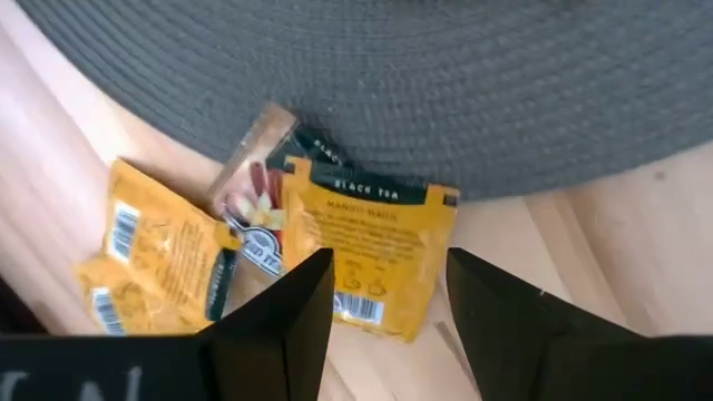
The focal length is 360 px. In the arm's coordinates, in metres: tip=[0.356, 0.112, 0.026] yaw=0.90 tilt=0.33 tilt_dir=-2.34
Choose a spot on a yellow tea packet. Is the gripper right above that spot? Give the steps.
Yellow tea packet: at (373, 256)
Going straight down, the gripper lands at: (412, 229)
Gap right in the picture ≈ -0.014 m
Gap up in the picture ≈ -0.013 m
Picture right, in the arm's axes = (cos(yaw), sin(yaw)) = (cos(0.90), sin(0.90)) = (0.622, 0.783)
Picture up, in the arm's axes = (-sin(yaw), cos(yaw)) = (-0.783, 0.622)
Move = gap right × picture right + gap up × picture up = -0.014 × (0.622, 0.783) + (-0.013) × (-0.783, 0.622) = (0.001, -0.019) m
Goal = tip + move = (0.356, 0.112) + (0.001, -0.019) = (0.357, 0.093) m
Length of the move = √(0.001² + (-0.019)²) = 0.019 m
Lined up (within 0.02 m)? 0.019 < 0.02, so yes
